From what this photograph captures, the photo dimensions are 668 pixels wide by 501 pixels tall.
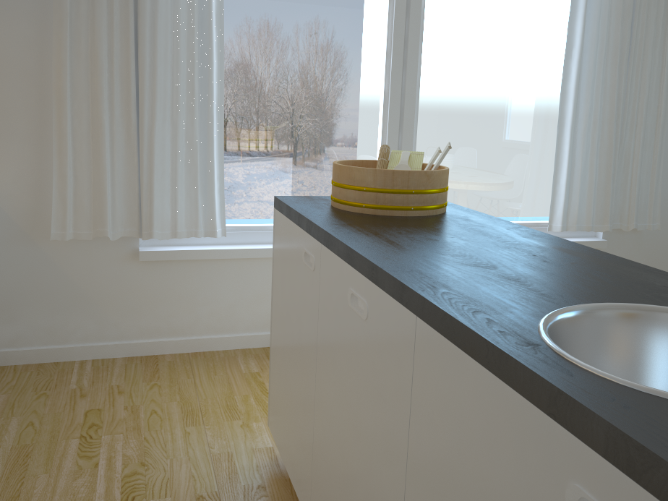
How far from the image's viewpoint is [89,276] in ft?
10.1

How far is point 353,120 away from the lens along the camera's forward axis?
3.40 metres

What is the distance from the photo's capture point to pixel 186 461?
2322 mm

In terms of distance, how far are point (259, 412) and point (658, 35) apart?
309 cm

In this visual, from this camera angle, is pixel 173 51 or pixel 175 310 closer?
pixel 173 51

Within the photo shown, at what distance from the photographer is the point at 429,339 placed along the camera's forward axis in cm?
106

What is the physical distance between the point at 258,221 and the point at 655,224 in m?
2.45

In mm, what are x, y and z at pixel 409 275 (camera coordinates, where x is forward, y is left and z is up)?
(1218, -144, -46)

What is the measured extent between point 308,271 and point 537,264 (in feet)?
2.21

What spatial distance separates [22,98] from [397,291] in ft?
7.72

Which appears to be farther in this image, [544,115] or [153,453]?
[544,115]

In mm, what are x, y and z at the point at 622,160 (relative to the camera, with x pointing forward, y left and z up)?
(3766, -1724, 535)

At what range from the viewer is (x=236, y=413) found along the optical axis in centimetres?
269

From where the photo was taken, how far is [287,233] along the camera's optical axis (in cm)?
203

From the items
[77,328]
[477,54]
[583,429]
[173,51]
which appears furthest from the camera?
[477,54]

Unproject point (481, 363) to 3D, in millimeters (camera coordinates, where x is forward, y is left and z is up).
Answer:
(901, -207, -157)

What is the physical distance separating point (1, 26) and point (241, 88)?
3.55 feet

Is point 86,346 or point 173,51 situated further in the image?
point 86,346

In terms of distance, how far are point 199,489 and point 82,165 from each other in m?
1.55

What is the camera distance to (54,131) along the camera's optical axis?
2.84m

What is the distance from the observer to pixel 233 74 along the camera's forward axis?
3.16 meters

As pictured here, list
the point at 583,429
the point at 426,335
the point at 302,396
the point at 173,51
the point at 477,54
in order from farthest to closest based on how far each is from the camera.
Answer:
1. the point at 477,54
2. the point at 173,51
3. the point at 302,396
4. the point at 426,335
5. the point at 583,429

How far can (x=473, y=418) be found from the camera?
3.05 feet
